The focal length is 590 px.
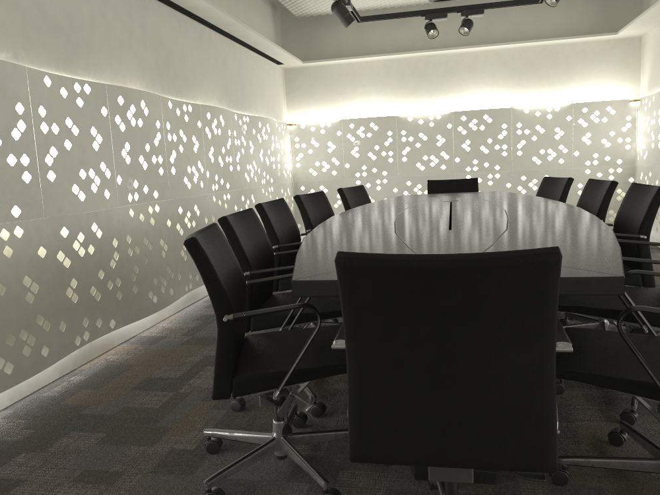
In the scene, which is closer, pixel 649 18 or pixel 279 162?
pixel 649 18

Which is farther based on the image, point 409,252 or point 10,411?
point 10,411

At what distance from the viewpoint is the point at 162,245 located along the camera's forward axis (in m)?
3.75

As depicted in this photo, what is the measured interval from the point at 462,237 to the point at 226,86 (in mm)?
3459

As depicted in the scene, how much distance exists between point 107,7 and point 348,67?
3.60 metres

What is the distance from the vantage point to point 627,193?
2905mm

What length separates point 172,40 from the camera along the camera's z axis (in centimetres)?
396

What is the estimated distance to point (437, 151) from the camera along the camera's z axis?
6.25 metres

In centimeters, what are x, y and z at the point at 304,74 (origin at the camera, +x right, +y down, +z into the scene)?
(-29, -194, 657)

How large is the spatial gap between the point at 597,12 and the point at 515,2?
1924 millimetres

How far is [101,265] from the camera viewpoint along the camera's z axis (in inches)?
118

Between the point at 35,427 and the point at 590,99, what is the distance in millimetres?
5796

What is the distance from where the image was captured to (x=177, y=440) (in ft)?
6.69

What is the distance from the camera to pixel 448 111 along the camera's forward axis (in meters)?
6.31

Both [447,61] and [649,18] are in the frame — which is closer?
[649,18]

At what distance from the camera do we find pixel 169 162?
375cm

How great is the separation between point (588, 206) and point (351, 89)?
3.61m

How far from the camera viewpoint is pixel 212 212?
440 centimetres

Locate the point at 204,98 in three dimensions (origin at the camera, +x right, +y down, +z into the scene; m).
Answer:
(-0.95, -1.13, 4.46)

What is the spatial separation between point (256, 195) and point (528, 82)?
3.11 metres

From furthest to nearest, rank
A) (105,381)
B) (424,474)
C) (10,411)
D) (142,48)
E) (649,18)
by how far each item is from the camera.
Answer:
1. (649,18)
2. (142,48)
3. (105,381)
4. (10,411)
5. (424,474)

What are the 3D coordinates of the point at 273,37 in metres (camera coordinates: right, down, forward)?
(-0.60, -2.24, 6.23)

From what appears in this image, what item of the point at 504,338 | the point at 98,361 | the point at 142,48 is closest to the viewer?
the point at 504,338
